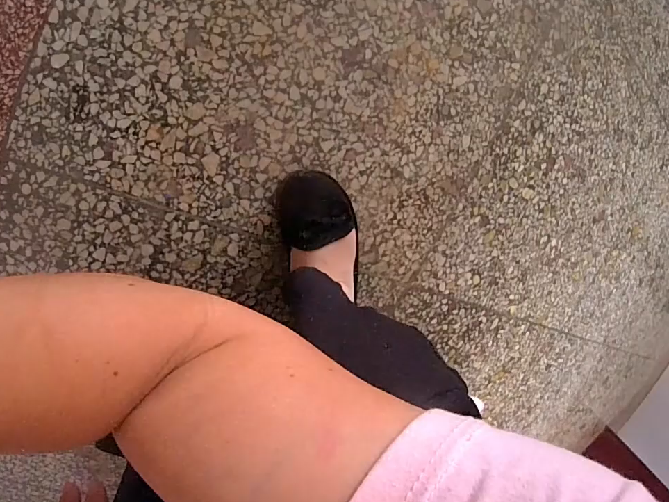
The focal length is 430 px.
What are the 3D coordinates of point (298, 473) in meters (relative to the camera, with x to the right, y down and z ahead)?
(-0.009, 0.061, 0.107)

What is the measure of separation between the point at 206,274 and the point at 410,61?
0.367 metres

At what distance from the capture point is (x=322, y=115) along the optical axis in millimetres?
481

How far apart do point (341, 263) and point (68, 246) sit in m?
0.327

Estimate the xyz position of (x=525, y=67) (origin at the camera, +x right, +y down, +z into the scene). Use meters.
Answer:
(0.292, -0.276, 0.562)

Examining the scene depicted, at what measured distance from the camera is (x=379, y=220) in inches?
22.99

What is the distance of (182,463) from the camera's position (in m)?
0.112

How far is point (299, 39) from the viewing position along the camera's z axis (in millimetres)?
428

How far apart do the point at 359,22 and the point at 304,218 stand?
23.8 cm

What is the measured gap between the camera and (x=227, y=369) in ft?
0.438

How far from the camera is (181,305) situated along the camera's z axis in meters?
0.147

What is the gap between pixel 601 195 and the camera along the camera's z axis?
0.790m

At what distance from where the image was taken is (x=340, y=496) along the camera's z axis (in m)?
0.103

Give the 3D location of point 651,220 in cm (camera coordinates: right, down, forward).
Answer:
(89.9, -8.3, 96.7)

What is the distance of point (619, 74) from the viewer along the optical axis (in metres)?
0.656

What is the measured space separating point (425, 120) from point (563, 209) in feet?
1.315
